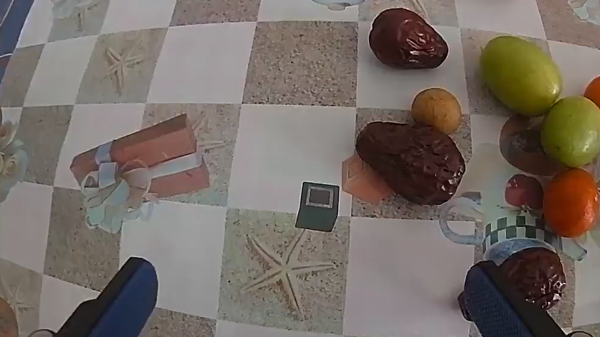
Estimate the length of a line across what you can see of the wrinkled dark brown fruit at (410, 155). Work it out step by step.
True size ≈ 3.4 cm
Edge pixels: (394, 190), (424, 126)
Apparent size = √((424 - 394)² + (190 - 126)²) = 71 px
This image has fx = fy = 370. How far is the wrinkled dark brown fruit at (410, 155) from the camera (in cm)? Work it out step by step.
Distance = focal length × true size / apparent size = 370 × 3.4 / 71 = 17.7 cm
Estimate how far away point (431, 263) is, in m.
0.17
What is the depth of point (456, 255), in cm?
17.2
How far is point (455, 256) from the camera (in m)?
0.17
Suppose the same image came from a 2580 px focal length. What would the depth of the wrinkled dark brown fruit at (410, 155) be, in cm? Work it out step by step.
Distance = focal length × true size / apparent size = 2580 × 3.4 / 71 = 123.5 cm
